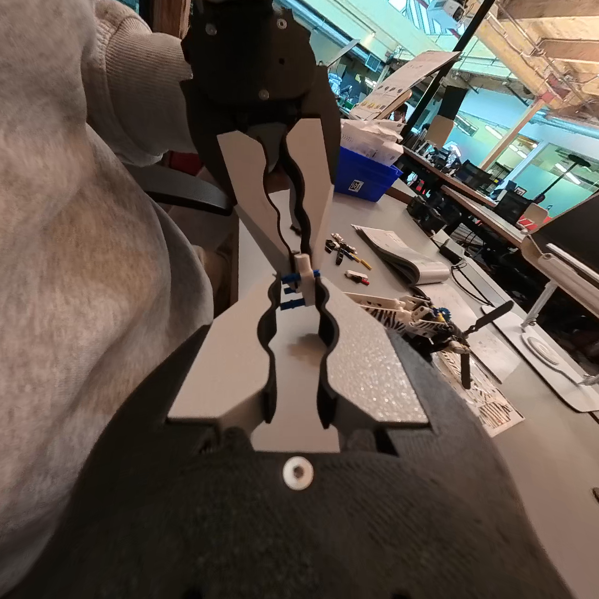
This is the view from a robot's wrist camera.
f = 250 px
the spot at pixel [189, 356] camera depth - 8.1 cm
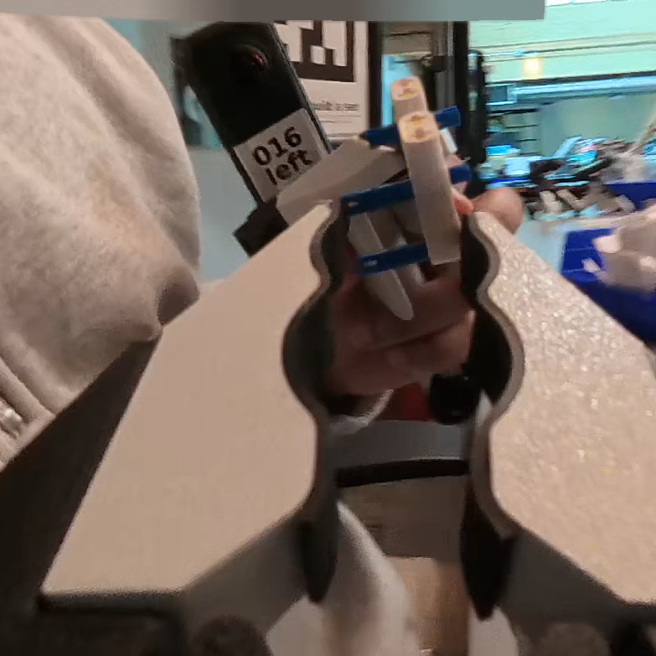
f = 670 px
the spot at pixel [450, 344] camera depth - 26.4 cm
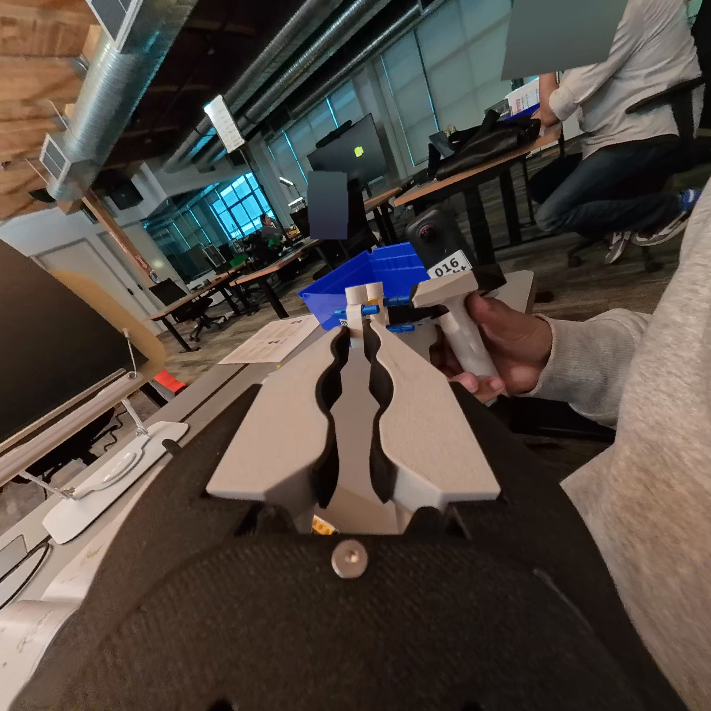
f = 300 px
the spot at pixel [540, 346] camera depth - 27.1 cm
